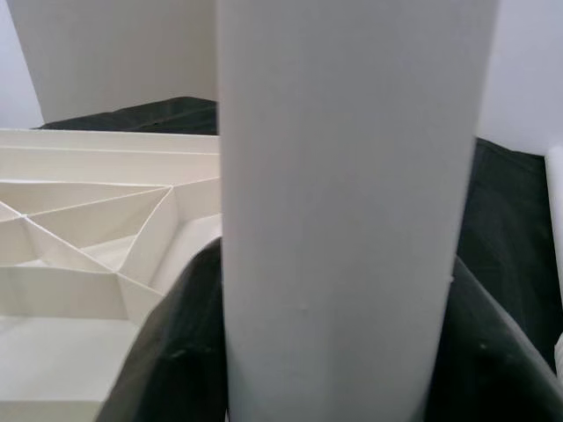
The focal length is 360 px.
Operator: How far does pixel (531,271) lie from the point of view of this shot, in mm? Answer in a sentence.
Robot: The estimated depth of pixel (531,271) from the camera is 227 millimeters.
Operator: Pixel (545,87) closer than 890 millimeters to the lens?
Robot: Yes
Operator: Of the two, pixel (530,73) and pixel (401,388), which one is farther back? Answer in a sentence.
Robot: Depth comparison of pixel (530,73) and pixel (401,388): the farther is pixel (530,73).
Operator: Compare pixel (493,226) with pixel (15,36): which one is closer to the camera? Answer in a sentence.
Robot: From the camera's viewpoint, the closer of pixel (493,226) and pixel (15,36) is pixel (493,226).
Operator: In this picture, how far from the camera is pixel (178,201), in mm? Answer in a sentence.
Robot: The z-distance from the camera to pixel (178,201) is 297 millimeters.
